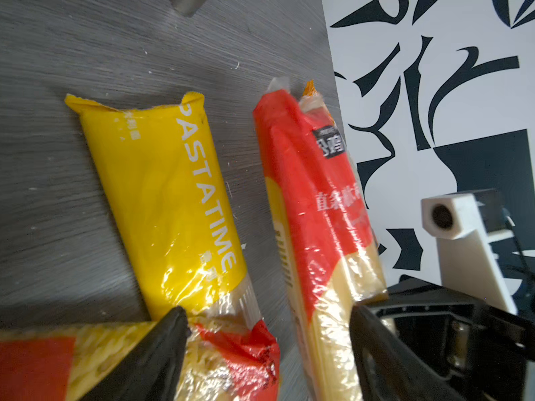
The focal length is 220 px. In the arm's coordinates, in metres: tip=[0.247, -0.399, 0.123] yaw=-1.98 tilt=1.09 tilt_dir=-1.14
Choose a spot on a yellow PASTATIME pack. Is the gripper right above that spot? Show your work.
Yellow PASTATIME pack: pixel (164, 194)
Spot straight below the gripper: (160, 296)
Error right in the picture: about -0.009 m
Error up in the picture: about 0.063 m
Picture right, in the arm's axes = (cos(yaw), sin(yaw)) = (cos(-1.98), sin(-1.98)) = (-0.398, -0.917)
Picture up, in the arm's axes = (-sin(yaw), cos(yaw)) = (0.917, -0.398)
Move = error right * picture right + error up * picture up = -0.009 * (-0.398, -0.917) + 0.063 * (0.917, -0.398) = (0.061, -0.017) m
New position = tip + move = (0.247, -0.399) + (0.061, -0.017) = (0.308, -0.416) m
Distance to move = sqrt(0.061^2 + (-0.017)^2) = 0.063 m
Lined up (within 0.02 m)? 0.063 >= 0.02, so no
